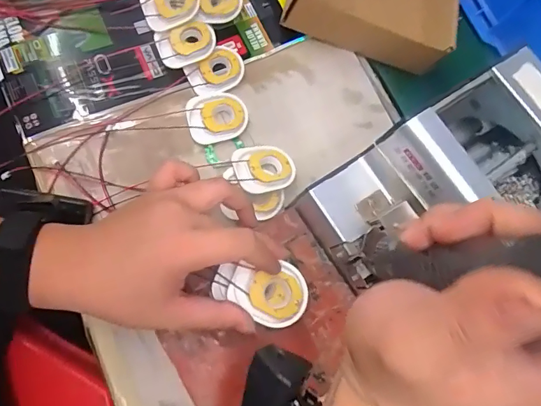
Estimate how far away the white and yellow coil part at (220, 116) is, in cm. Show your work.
Endpoints: (186, 119), (248, 119)
Actual size: about 6.1 cm
Size in the image = 248 - 186 = 62 px
Focal length: about 440 px
Distance = focal length * actual size / size in the image = 440 * 6.1 / 62 = 43.3 cm
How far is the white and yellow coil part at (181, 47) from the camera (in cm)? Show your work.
Endpoints: (158, 53), (215, 34)
Actual size: about 6.0 cm
Size in the image = sqrt((215 - 158)^2 + (53 - 34)^2) = 60 px
Distance = focal length * actual size / size in the image = 440 * 6.0 / 60 = 44.0 cm
